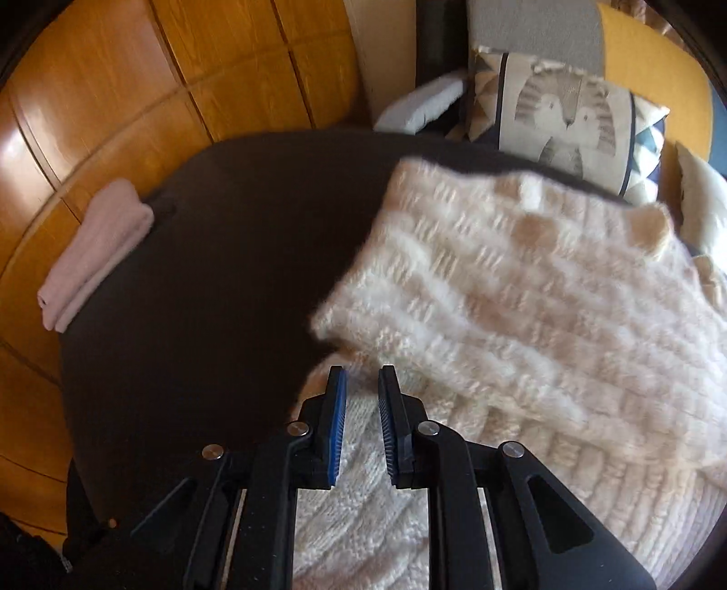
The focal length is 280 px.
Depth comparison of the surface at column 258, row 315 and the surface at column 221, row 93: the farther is the surface at column 221, row 93.
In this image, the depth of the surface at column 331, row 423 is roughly 79 millimetres.
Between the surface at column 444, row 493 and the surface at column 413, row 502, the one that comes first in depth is the surface at column 444, row 493.
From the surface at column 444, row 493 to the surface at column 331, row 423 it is 41 millimetres.
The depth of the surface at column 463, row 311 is 119 millimetres.
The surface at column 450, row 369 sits 105 millimetres from the camera.
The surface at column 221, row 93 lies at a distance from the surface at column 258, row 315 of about 732 millimetres.
